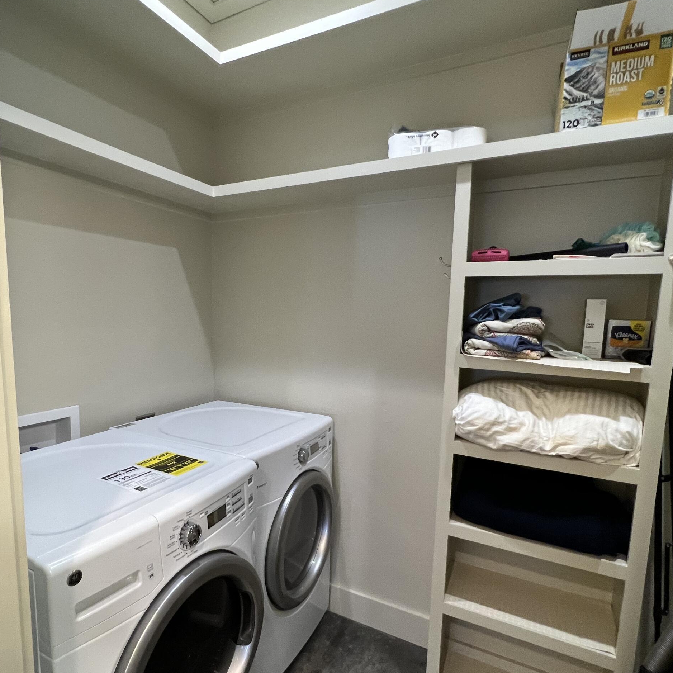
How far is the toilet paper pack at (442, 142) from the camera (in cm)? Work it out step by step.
Edges: (388, 146), (486, 133)
Physical span: about 36.4 cm
Span in pixels = sqrt((486 - 388)^2 + (146 - 133)^2) = 99 px
Focal length: about 400 px
Depth = focal length * physical span / span in pixels = 400 * 36.4 / 99 = 147.1 cm
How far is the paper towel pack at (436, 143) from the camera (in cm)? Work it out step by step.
Edges: (388, 144), (485, 131)
Physical span: about 36.3 cm
Span in pixels = sqrt((485 - 388)^2 + (144 - 131)^2) = 98 px
Depth = focal length * physical span / span in pixels = 400 * 36.3 / 98 = 148.2 cm
